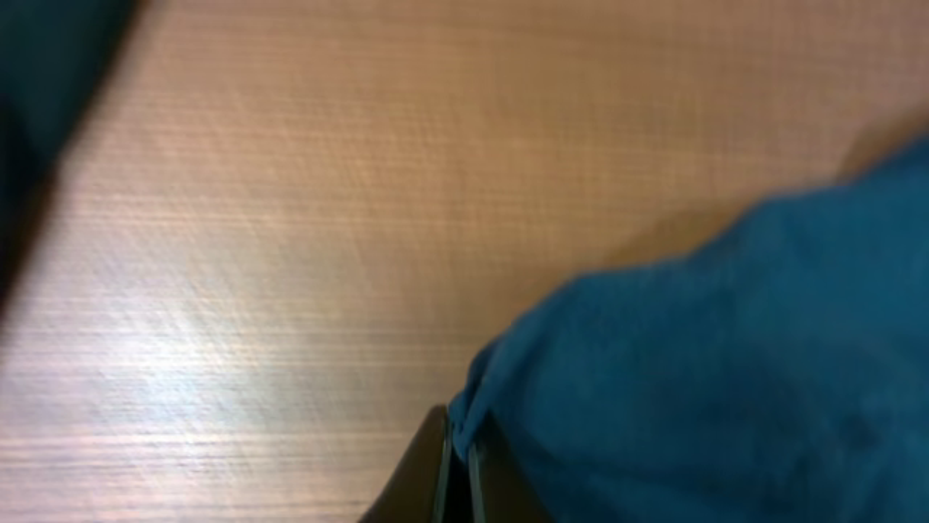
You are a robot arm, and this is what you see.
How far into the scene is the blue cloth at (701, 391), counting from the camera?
About 15.4 cm
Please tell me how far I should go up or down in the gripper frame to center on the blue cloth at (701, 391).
Down by 3.3 cm
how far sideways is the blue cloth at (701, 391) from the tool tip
Right by 7.8 cm
